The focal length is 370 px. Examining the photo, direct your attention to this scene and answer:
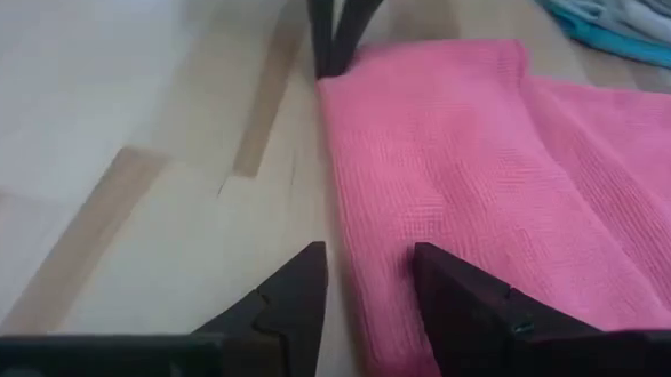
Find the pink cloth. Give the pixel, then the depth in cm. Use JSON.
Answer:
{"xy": [481, 178], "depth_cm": 13.4}

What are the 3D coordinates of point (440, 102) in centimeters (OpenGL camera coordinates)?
(4.4, 3.6, -15.6)

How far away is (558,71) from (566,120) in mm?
61

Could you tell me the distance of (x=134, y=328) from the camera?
89 millimetres

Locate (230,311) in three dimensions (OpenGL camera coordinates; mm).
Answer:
(-19, -22, -66)

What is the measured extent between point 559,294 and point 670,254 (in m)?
0.059

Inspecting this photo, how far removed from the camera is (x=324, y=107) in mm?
147

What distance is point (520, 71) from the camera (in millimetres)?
180

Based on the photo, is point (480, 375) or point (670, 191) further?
point (670, 191)

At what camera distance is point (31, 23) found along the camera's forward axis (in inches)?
5.21

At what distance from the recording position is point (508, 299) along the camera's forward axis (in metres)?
0.069

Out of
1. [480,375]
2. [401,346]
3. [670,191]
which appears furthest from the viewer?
[670,191]

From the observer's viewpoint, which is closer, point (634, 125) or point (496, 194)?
point (496, 194)

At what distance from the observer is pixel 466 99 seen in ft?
0.522

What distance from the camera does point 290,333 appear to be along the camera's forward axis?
60 millimetres

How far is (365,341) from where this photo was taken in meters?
0.102

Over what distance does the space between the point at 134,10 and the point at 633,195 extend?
21.6 centimetres

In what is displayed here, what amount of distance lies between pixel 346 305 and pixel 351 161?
49 millimetres
